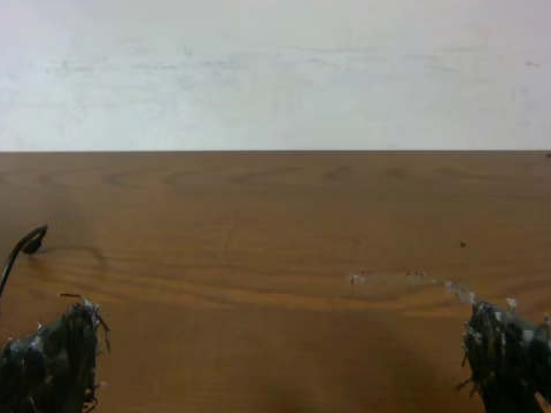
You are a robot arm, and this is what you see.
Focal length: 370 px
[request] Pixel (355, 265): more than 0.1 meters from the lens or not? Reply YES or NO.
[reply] YES
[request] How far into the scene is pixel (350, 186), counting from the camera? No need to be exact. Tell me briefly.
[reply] I'd say 0.49 meters.
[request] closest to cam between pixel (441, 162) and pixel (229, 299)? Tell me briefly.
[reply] Pixel (229, 299) is in front.
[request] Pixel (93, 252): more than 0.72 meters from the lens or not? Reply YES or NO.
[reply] NO
